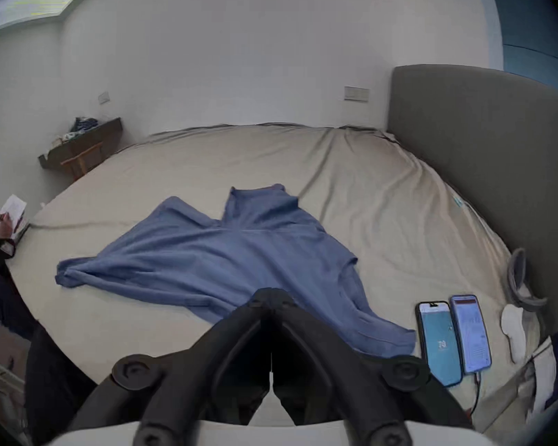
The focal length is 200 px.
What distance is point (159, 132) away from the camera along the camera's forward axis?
134.3 cm

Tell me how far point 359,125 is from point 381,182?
86.4 centimetres

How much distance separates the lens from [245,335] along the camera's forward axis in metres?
0.074

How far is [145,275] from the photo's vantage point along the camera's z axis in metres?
0.313

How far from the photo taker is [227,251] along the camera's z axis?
1.216ft

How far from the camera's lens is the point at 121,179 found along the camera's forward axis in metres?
0.682

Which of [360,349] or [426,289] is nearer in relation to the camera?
[360,349]

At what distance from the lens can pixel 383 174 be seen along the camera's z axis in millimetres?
651

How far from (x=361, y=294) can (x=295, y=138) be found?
2.901 feet

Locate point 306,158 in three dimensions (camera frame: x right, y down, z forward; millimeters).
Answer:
(111, -260, 756)

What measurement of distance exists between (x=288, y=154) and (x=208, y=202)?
17.01 inches

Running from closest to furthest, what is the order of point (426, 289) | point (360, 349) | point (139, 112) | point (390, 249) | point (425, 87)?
point (360, 349), point (426, 289), point (390, 249), point (425, 87), point (139, 112)

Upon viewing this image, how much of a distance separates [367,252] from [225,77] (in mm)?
1377

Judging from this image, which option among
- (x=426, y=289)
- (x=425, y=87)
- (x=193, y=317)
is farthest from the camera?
(x=425, y=87)

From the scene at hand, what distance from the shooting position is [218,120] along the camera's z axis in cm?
128.1

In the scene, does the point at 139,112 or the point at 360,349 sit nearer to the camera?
the point at 360,349

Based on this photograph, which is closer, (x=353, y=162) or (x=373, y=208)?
(x=373, y=208)

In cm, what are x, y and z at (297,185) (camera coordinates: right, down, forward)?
(5.6, -11.2, 58.1)

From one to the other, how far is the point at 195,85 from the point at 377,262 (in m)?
1.528

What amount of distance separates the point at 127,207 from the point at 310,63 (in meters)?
1.299

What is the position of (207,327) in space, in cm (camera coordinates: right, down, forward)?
(-10.6, 16.1, 25.9)

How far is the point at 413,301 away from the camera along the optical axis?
0.282m

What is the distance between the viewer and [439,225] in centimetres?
42.5
